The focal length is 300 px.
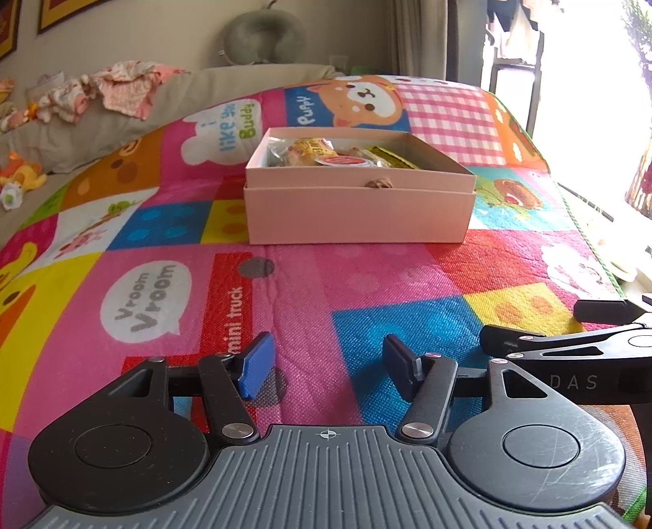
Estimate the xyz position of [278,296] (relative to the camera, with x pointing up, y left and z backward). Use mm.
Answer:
(-17, 35, -202)

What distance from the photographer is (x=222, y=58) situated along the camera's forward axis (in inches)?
38.01

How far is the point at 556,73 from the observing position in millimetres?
1527

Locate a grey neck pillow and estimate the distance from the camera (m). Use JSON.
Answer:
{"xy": [265, 36], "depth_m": 0.926}

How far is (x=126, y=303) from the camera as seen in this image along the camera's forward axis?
0.178m

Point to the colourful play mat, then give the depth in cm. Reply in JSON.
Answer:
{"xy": [326, 277], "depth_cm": 22.1}

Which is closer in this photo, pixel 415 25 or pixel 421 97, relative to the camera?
pixel 421 97

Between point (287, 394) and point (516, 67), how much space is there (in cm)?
314.8

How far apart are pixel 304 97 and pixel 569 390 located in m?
0.500

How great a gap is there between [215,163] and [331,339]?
344 mm

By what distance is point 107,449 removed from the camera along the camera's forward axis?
44 millimetres

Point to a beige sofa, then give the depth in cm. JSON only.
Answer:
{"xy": [122, 118], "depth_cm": 83.9}

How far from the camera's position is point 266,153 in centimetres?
31.6

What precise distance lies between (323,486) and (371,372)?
0.114 meters

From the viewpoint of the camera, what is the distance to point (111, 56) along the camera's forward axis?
826mm

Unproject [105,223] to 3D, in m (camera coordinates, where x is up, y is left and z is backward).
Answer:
(0.056, 0.266, -0.286)

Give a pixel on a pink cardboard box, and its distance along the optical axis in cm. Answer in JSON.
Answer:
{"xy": [359, 212], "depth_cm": 24.3}

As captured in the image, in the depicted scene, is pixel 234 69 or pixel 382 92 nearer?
pixel 382 92

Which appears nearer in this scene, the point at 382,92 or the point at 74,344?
the point at 74,344

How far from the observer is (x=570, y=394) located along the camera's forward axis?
0.301 ft

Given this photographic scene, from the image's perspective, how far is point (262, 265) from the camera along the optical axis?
0.748 feet
